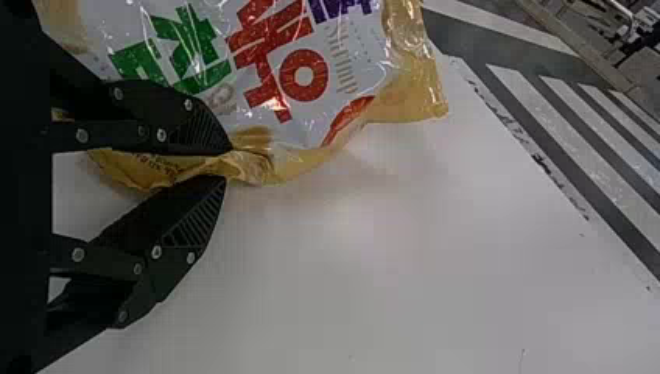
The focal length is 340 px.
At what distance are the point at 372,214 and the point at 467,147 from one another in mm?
157

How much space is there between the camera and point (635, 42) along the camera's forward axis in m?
5.052

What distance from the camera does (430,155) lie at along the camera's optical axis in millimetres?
297

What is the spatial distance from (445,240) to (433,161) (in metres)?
0.081

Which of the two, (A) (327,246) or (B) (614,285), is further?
(B) (614,285)

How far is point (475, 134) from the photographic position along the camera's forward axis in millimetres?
353

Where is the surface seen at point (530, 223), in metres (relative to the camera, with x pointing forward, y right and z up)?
(0.294, 0.170, -0.033)

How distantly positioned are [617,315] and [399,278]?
0.199 meters

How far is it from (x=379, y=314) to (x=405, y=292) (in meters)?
0.024

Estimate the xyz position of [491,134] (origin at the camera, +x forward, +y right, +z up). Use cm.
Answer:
(36.8, 17.0, 5.5)

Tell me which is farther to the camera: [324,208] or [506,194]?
[506,194]

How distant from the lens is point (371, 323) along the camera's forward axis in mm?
180

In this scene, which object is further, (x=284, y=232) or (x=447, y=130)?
(x=447, y=130)

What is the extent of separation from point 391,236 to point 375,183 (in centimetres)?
4.4

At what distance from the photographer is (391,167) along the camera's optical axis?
0.264 m

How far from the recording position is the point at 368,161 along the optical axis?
26.0cm

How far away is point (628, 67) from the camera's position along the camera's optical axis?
15.722 ft

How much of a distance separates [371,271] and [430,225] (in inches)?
2.66

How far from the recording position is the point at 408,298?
7.81 inches

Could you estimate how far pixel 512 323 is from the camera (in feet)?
0.718

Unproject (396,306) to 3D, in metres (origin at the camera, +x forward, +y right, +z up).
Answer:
(0.192, 0.035, -0.069)
